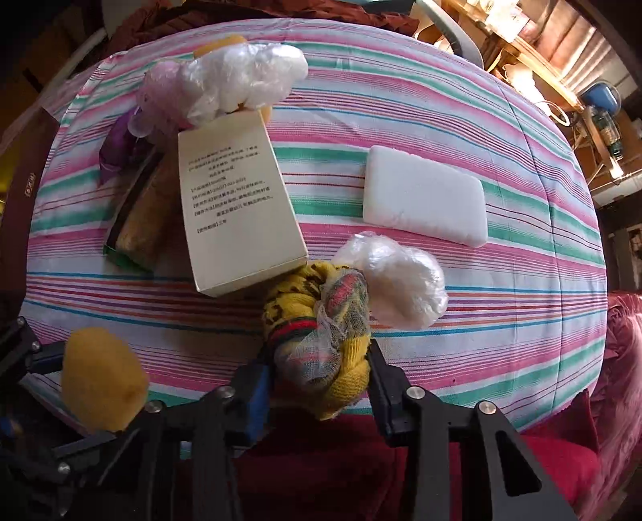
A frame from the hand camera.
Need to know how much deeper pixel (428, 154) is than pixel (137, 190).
about 0.049 metres
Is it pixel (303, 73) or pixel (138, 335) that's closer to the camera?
pixel (303, 73)
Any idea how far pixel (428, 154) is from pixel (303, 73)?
about 0.128 metres
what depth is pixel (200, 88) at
about 0.084 metres
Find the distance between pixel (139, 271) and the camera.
about 0.139 metres
